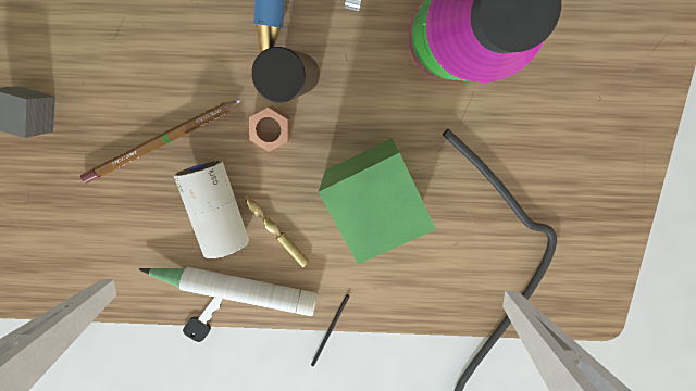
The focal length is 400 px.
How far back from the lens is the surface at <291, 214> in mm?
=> It's 301mm away.
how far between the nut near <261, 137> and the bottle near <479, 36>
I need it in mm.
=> That's roughly 162mm.
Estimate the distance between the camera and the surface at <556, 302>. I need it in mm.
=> I'd estimate 318mm.
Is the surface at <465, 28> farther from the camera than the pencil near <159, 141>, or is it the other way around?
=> the pencil near <159, 141>
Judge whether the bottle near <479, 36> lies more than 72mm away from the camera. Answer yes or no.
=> yes
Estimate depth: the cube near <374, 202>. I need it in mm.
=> Maybe 241mm.
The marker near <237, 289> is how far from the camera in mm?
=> I'd estimate 302mm.
